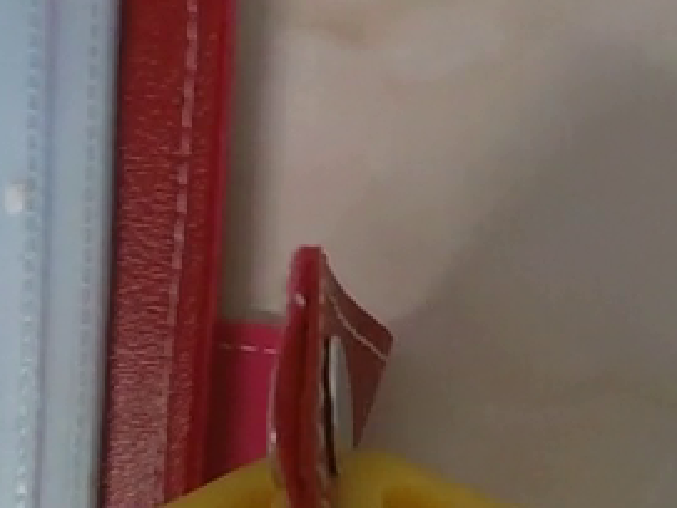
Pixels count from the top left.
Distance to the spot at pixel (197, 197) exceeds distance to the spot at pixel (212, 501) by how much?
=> 2.1 centimeters
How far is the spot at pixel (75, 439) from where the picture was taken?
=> 10.7 centimeters
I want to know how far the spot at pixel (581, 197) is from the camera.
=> 10.0 centimeters
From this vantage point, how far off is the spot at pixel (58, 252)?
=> 10.5 centimeters
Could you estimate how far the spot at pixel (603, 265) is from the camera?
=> 10.0 centimeters
